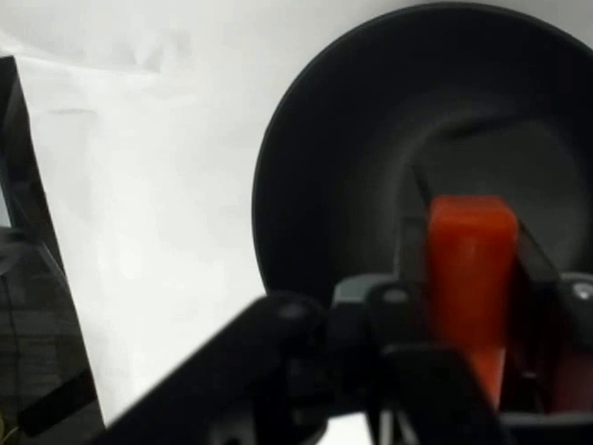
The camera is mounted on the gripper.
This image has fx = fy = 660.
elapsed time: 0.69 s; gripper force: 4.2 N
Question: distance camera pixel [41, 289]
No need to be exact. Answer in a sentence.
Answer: It's 130 cm away.

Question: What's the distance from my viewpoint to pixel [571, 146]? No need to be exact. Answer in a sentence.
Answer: It's roughly 29 cm from the lens.

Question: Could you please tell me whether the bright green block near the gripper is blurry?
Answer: The block-like object near the gripper is orange-red rather than green, and it does look blurry.

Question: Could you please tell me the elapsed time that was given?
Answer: 0.69 s

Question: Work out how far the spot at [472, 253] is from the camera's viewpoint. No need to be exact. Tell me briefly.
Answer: Looks like 14 cm.

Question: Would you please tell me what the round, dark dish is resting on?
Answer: It is resting on a white, paper-like surface.

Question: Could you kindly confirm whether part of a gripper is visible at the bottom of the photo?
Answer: Yes, dark gripper parts are visible at the bottom of the photo.

